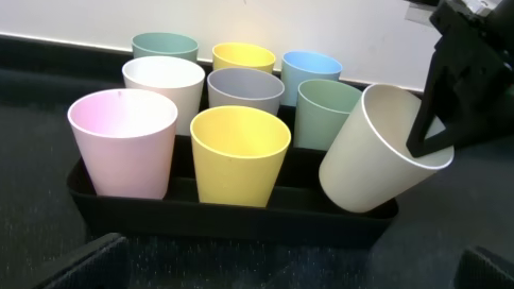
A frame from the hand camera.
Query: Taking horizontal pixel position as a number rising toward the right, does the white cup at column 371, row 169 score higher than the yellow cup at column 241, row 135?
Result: yes
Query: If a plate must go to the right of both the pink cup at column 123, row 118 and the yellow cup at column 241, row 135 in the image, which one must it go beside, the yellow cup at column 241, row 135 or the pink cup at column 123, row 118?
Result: the yellow cup
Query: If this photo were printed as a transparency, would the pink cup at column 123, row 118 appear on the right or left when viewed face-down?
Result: right
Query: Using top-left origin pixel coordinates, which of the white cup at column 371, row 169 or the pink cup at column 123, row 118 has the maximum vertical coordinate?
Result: the white cup
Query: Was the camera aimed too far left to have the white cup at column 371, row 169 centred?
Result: yes
